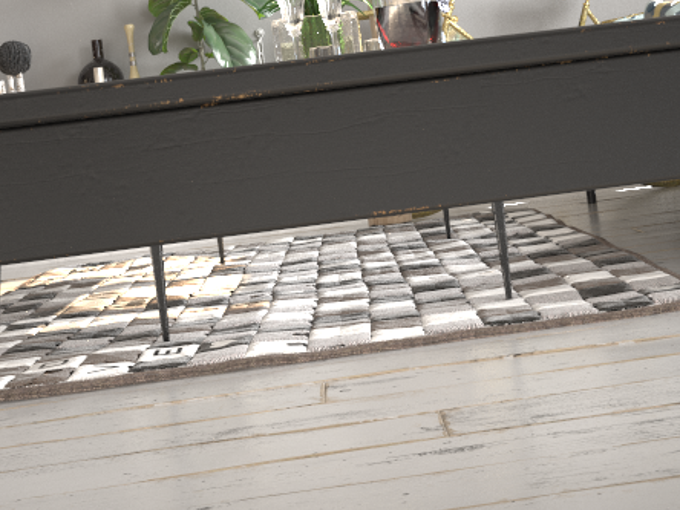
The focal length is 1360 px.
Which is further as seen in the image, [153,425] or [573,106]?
[153,425]

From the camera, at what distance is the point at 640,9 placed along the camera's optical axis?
17.7 ft

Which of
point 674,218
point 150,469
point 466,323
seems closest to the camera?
point 150,469

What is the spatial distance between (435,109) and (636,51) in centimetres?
12

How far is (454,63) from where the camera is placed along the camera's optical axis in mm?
739

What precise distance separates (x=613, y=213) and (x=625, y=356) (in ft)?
7.93

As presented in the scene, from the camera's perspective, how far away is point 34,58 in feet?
17.8

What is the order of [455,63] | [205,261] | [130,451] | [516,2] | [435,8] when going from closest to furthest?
[455,63]
[130,451]
[435,8]
[205,261]
[516,2]

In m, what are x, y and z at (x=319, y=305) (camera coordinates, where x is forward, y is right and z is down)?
(3.07, -0.04, 0.11)

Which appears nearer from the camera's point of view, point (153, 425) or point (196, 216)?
point (196, 216)

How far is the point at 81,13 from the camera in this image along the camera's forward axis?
17.7 ft

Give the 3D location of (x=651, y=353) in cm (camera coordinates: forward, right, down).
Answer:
(214, 49, 15)

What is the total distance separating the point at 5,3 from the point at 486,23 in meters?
1.91

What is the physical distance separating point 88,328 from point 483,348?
1.13 metres

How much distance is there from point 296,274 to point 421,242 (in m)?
0.54

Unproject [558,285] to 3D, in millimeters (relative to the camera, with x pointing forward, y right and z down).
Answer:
(2886, 463, 65)

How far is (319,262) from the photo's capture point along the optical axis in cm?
398

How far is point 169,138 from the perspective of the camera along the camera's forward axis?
747mm

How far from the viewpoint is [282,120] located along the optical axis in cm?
75

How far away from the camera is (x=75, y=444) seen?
2.05 metres

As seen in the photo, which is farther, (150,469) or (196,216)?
(150,469)

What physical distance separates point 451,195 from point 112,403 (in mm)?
1649

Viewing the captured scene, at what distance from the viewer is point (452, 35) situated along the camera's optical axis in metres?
5.22
